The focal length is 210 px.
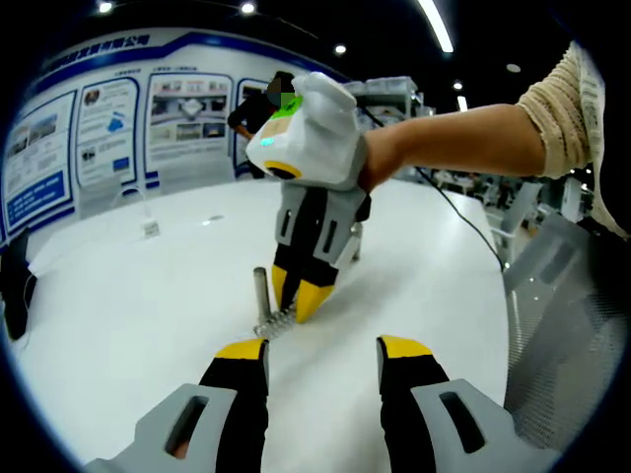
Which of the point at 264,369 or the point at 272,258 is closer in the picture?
the point at 264,369

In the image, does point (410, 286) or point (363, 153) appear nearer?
point (363, 153)

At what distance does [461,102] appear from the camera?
3.024 m

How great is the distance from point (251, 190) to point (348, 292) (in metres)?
0.710

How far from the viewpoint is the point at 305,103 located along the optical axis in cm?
11.0

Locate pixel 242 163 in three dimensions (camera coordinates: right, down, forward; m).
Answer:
(-0.840, -0.863, 2.092)

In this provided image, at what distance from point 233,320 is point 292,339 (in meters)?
0.063

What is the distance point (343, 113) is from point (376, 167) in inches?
2.76

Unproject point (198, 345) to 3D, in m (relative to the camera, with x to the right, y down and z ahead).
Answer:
(-0.106, 0.092, 0.147)

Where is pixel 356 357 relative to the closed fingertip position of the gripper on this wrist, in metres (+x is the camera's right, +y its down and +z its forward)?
(0.028, 0.038, 0.038)

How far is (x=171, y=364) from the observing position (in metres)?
0.121

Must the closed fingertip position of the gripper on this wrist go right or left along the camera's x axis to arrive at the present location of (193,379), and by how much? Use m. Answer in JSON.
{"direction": "left", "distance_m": 0.100}

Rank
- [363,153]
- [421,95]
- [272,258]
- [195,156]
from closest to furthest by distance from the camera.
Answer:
[363,153] → [272,258] → [195,156] → [421,95]

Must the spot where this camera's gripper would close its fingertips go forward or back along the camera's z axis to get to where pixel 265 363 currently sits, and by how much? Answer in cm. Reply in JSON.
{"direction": "back", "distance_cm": 2.7}

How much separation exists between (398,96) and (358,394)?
273.2 centimetres

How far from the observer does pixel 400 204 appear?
2.351ft

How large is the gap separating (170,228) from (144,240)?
8.1 centimetres

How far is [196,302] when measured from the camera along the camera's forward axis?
0.199 meters

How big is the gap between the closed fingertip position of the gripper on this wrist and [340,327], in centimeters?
7.6

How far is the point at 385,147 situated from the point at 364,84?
9.204 feet

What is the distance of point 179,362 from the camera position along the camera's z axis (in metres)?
0.126

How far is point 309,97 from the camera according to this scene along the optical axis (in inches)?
4.09

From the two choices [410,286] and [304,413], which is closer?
[304,413]

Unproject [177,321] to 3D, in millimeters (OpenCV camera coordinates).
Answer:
(-142, 82, 167)

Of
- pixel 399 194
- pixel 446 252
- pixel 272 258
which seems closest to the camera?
pixel 272 258

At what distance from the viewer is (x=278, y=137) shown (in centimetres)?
11.4

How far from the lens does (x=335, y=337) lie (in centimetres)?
17.5
